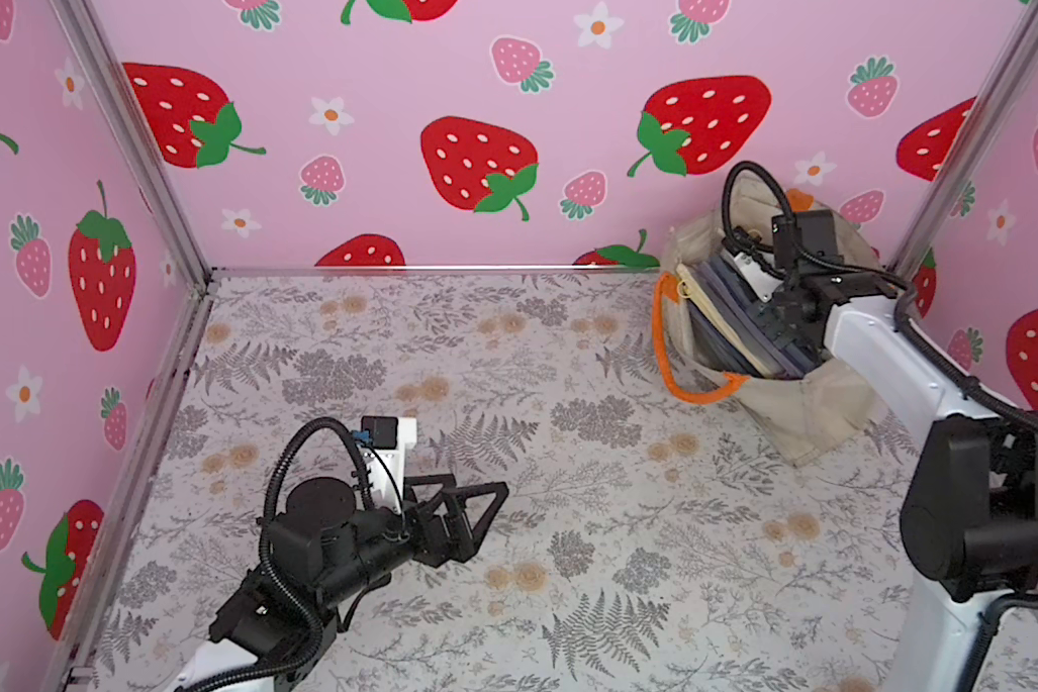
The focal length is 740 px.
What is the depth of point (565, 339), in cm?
114.7
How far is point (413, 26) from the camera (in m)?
0.952
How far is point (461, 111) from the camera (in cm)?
105.9
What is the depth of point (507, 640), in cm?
86.2
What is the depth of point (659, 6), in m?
0.939
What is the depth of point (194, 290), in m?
1.264
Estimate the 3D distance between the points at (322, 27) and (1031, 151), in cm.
93.8
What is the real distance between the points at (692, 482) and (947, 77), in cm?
65.8
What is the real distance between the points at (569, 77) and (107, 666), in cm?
92.8
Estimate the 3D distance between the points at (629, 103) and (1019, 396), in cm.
65.9
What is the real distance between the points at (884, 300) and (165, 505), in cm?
88.8
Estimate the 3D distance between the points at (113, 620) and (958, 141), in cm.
130.4
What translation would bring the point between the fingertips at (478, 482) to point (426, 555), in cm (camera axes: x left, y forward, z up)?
4.6, -8.0, -5.3
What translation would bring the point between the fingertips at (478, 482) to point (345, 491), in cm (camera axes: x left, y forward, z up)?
10.6, -14.9, 2.0
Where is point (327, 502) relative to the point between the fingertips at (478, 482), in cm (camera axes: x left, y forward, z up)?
11.7, -16.0, 1.3
